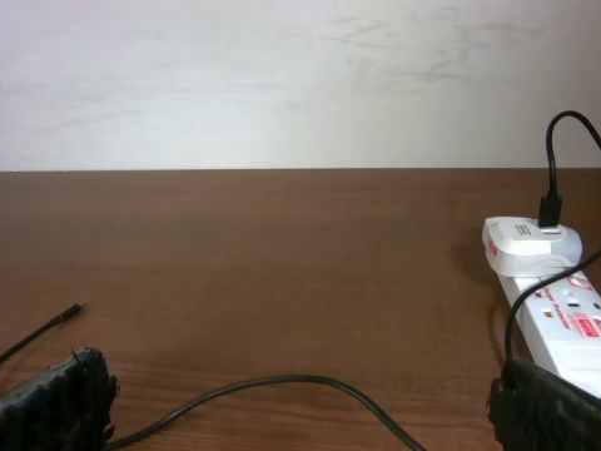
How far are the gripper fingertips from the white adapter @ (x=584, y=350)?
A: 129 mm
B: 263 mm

B: 263 mm

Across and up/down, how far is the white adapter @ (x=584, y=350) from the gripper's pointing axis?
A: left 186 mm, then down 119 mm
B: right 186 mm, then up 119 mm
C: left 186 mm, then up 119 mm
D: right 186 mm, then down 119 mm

D: right 186 mm, then down 119 mm

